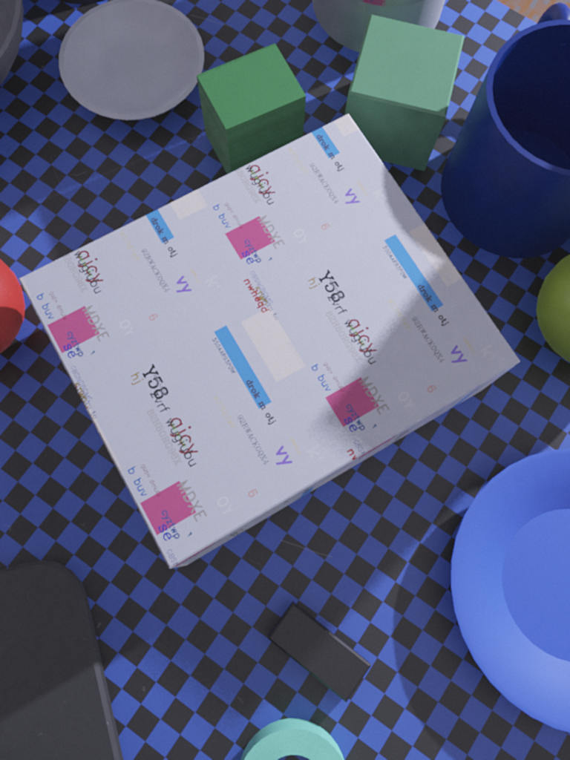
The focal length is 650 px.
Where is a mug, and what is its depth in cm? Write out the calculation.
Pixel: (499, 172)
Edges: (505, 43), (505, 256)
Size in pixels = 256 - 43 = 213 px
Real size ≈ 11.7 cm
Depth = focal length · real size / size in pixels = 650 · 11.7 / 213 = 35.7 cm
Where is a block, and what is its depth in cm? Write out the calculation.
Pixel: (319, 651)
Edges: (279, 619), (359, 683)
Size in pixels = √((359 - 279)² + (683 - 619)²) = 102 px
Real size ≈ 5.0 cm
Depth = focal length · real size / size in pixels = 650 · 5.0 / 102 = 31.9 cm
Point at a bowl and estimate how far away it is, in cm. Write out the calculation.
Pixel: (131, 59)
Edges: (59, 60), (203, 60)
Size in pixels = 203 - 59 = 144 px
Real size ≈ 9.0 cm
Depth = focal length · real size / size in pixels = 650 · 9.0 / 144 = 40.6 cm
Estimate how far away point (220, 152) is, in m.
0.395
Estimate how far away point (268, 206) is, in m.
0.333
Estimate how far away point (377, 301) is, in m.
0.322
